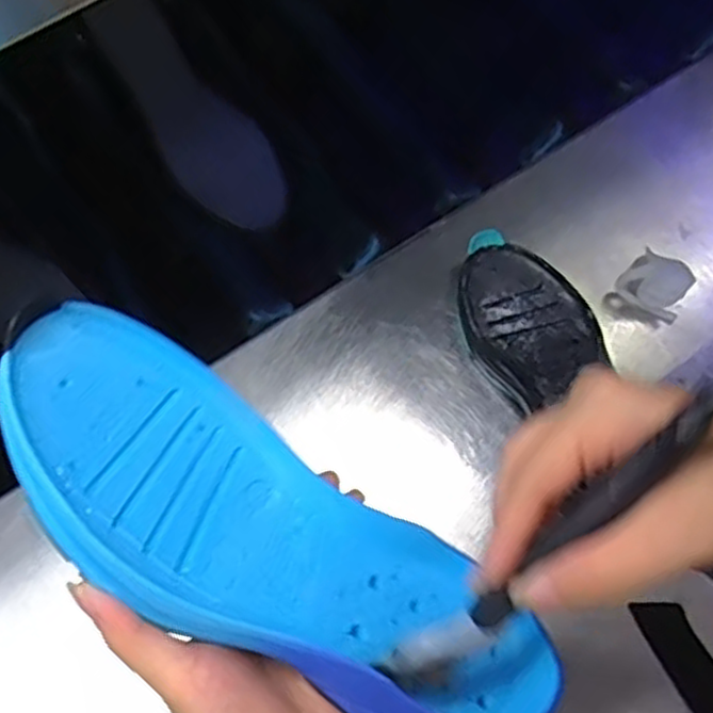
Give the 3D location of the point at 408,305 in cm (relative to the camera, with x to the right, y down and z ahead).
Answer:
(3.8, -3.7, 58.4)

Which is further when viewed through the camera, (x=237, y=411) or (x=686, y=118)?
(x=686, y=118)

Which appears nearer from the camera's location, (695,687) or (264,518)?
(264,518)

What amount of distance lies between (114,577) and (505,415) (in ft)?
1.07

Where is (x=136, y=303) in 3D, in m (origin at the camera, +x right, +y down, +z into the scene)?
(-0.172, -0.042, 0.622)

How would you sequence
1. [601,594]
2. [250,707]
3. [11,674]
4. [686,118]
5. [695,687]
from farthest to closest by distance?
[686,118] > [11,674] > [695,687] > [250,707] > [601,594]

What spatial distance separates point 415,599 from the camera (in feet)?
1.13

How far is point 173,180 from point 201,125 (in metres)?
0.05

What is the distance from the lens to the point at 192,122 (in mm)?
657

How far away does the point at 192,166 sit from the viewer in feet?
2.16

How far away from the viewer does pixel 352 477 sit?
21.54 inches

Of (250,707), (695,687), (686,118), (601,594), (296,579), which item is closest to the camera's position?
(601,594)

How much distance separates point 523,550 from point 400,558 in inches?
3.56

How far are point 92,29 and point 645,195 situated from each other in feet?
1.51

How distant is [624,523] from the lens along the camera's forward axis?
25.2cm

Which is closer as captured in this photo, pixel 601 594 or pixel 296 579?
pixel 601 594

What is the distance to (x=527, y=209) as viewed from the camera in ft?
1.99

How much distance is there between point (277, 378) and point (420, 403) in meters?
0.10

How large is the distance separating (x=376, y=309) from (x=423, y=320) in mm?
35

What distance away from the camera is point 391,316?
0.58 m

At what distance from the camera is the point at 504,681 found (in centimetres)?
33.7

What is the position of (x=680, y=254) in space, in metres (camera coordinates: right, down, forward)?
(0.248, -0.078, 0.609)

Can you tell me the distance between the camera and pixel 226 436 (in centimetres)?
34.1
